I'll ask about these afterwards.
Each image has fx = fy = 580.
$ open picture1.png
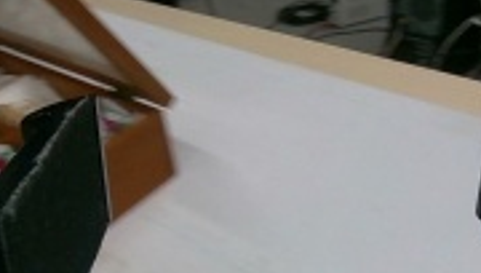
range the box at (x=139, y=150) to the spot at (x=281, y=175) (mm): 92
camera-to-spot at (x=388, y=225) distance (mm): 325
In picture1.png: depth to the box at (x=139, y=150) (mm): 356
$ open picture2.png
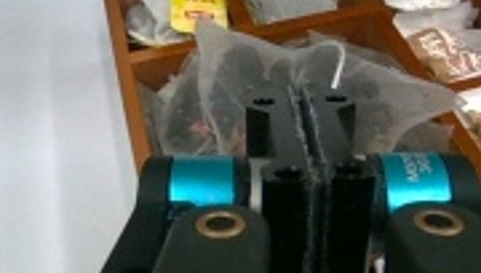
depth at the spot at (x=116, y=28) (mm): 288
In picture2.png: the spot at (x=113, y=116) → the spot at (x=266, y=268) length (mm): 262
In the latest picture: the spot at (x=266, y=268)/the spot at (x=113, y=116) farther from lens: spot at (x=113, y=116)
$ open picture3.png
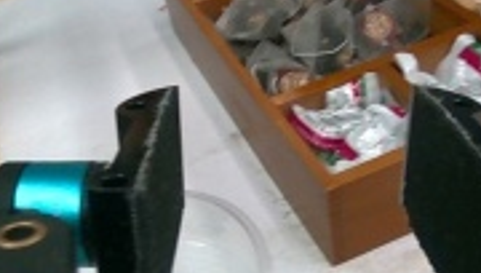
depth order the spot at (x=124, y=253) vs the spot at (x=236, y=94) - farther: spot at (x=236, y=94)
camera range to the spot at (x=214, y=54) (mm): 340
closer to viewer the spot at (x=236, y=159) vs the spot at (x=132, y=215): spot at (x=132, y=215)
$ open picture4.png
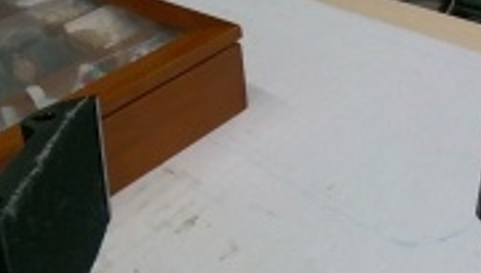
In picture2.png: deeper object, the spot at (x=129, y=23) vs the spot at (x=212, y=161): spot at (x=129, y=23)
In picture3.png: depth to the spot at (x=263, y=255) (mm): 173
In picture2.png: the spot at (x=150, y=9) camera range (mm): 292
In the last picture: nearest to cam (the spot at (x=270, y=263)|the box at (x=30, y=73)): spot at (x=270, y=263)
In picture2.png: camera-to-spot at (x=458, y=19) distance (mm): 288
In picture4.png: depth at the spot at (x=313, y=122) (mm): 392
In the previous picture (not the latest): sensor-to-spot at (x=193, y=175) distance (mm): 326
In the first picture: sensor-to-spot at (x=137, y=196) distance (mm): 365
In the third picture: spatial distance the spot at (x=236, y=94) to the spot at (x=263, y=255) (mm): 158
